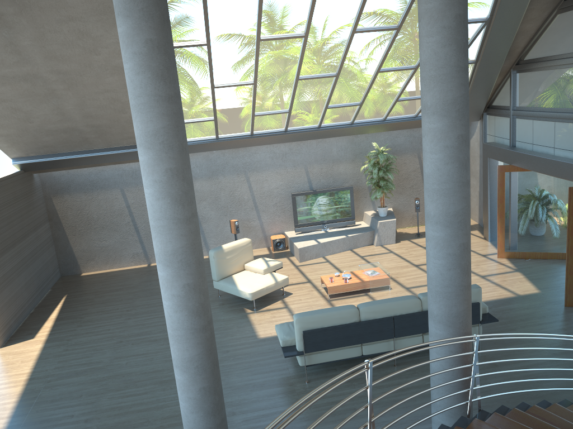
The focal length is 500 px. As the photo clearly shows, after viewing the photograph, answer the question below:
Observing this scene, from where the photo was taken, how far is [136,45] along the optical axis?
349 cm

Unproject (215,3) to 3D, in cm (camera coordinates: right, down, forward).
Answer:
(-97, -288, 675)

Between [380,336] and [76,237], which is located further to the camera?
[76,237]

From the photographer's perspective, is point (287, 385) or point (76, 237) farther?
point (76, 237)

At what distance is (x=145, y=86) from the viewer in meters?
3.55

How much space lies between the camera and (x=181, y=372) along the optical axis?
4106 mm

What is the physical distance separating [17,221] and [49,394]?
4.40 metres

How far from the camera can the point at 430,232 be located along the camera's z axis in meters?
4.31

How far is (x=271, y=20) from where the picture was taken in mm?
7314

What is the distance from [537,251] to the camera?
33.4ft

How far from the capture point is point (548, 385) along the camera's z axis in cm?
606

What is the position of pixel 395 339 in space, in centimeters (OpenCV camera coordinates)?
(150, 171, 680)

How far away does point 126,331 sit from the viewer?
873 cm

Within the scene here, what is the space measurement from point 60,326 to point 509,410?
7.76 m

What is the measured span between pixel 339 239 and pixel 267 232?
2.01 metres

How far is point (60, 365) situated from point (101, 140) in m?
4.58

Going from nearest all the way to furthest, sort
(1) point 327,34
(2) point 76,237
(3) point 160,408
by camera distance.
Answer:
(3) point 160,408 < (1) point 327,34 < (2) point 76,237

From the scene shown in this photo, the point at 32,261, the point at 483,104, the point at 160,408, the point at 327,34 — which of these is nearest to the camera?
the point at 160,408

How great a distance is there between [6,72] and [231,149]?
5.49 metres

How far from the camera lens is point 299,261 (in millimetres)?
11415

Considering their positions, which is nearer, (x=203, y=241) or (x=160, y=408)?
(x=160, y=408)

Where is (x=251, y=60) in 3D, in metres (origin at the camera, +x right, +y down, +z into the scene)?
(-0.58, -2.55, 8.22)

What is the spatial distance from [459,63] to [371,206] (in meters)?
9.28
